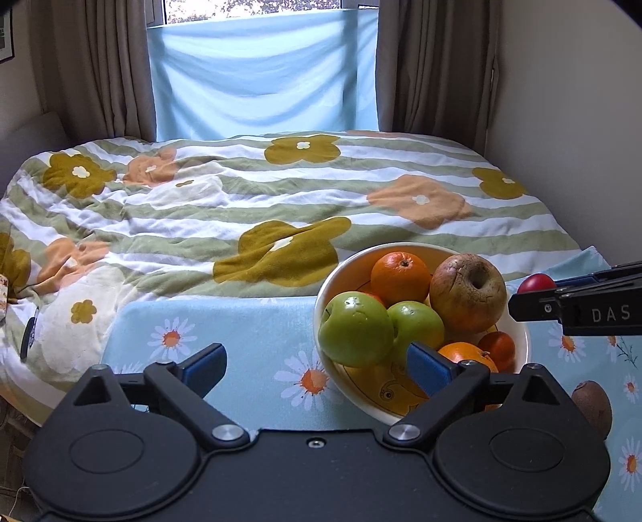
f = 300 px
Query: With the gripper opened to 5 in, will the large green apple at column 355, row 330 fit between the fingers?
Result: yes
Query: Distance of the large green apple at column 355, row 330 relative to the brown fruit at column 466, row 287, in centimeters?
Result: It's about 10.4 cm.
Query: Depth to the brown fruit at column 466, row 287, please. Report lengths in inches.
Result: Roughly 8.7 in.
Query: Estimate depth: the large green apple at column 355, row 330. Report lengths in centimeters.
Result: That's 19.3 cm.
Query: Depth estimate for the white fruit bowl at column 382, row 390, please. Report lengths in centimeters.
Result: That's 22.2 cm.
